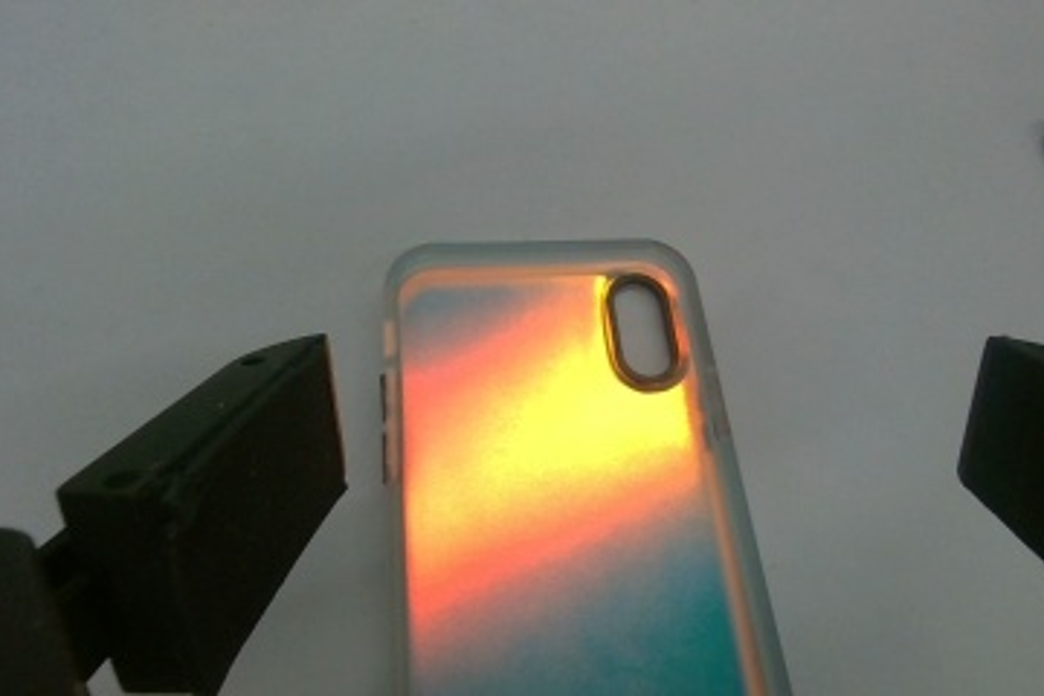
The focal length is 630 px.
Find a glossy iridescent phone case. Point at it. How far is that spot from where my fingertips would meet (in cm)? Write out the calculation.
Where the fingertips would meet: at (639, 359), depth ≈ 11.2 cm
Glossy iridescent phone case: at (564, 491), depth ≈ 13.8 cm
Forward = object depth - fingertip depth = 13.8 - 11.2 = 2.6 cm
Right of the fingertips ≈ -1.4 cm
Down from the fingertips ≈ 2.9 cm
Total distance = √(forward² + right² + down²) = √(2.6² + (-1.4)² + 2.9²) = 4.1 cm
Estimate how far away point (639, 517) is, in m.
0.14
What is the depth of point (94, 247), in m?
0.14
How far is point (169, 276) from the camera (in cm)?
14.2
